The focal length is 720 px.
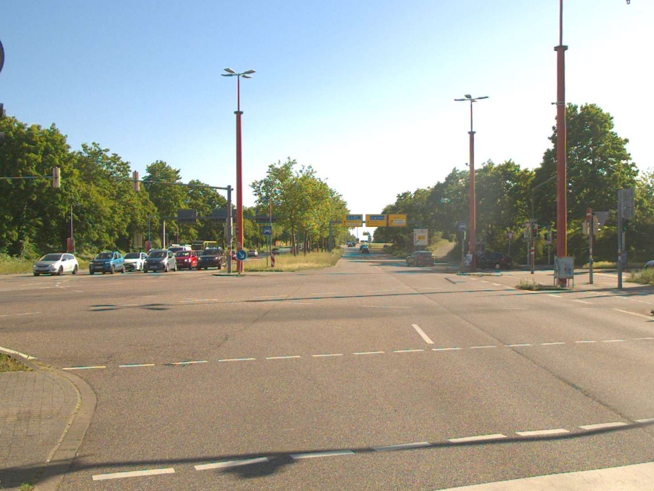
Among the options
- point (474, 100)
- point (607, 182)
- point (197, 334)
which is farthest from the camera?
point (607, 182)

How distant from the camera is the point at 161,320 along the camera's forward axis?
15.9m

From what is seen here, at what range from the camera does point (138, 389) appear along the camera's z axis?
8.31m

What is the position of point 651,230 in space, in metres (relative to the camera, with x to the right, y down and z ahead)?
(30.64, -1.40, 67.21)

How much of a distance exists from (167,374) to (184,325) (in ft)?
18.8

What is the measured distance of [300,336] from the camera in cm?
1310

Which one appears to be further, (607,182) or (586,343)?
(607,182)

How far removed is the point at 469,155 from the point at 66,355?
46.9 m

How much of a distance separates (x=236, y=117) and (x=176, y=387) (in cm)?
4109

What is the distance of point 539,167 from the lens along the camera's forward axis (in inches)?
2802

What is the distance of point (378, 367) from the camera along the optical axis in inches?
388

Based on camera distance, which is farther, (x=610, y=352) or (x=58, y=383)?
(x=610, y=352)

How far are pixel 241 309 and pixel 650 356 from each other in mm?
10767

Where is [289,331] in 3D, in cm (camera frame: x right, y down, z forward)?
(-72, 157, 1380)

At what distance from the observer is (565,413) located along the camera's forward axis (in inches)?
279

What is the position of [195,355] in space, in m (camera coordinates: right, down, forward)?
(-1.96, 1.57, 10.89)

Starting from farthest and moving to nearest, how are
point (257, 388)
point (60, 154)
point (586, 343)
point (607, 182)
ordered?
point (60, 154), point (607, 182), point (586, 343), point (257, 388)

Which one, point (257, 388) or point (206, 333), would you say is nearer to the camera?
point (257, 388)

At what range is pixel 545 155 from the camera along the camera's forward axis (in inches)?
2747

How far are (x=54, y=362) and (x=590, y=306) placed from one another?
14446 mm

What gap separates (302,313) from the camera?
1772cm

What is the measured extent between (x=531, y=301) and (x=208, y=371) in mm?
14386

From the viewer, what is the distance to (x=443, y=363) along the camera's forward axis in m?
10.2
